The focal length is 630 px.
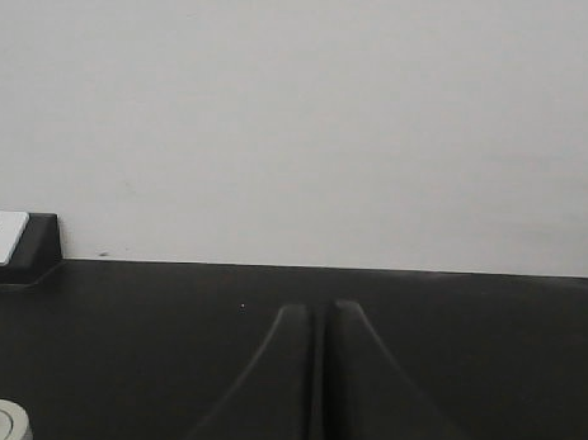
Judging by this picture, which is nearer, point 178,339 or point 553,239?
point 178,339

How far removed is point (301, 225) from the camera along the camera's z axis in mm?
874

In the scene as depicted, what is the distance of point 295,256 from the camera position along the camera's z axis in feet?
2.916

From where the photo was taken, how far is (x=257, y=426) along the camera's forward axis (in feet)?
0.257

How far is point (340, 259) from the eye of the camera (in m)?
0.884

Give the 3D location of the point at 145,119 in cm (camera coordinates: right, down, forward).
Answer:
(-19.7, -13.5, 84.2)

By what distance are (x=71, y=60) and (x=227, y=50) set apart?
0.205 meters

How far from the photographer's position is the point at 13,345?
68.9 cm

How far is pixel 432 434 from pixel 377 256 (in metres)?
0.810

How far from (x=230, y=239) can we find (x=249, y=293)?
0.117m

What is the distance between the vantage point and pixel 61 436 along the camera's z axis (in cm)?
54.7

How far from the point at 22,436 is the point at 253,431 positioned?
40.0 centimetres

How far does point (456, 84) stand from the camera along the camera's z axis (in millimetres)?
786

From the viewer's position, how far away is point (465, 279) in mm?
847

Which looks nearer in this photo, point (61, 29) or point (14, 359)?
point (14, 359)

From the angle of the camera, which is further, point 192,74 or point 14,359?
point 192,74

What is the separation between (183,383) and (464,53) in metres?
0.509

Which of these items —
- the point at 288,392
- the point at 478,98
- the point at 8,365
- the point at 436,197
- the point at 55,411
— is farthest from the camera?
the point at 436,197

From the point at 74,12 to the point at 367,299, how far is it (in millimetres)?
519

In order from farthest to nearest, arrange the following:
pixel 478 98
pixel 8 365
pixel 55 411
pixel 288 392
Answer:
pixel 478 98 > pixel 8 365 > pixel 55 411 > pixel 288 392

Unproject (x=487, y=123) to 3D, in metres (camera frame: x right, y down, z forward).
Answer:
(0.251, -0.126, 0.802)

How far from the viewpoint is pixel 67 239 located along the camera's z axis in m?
0.915

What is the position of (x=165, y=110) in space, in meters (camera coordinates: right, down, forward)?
(-0.169, -0.146, 0.835)
